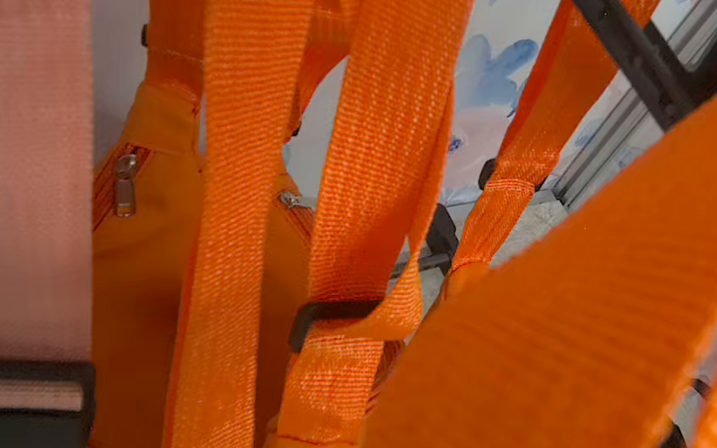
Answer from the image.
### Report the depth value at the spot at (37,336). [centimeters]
About 19.1 centimeters from the camera.

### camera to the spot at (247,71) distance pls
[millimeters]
The depth is 133 millimeters.

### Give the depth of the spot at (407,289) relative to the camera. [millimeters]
It's 192 millimeters away.

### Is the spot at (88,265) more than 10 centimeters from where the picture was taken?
yes

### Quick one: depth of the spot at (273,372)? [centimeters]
It's roughly 22.5 centimeters from the lens.

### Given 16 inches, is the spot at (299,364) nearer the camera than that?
yes

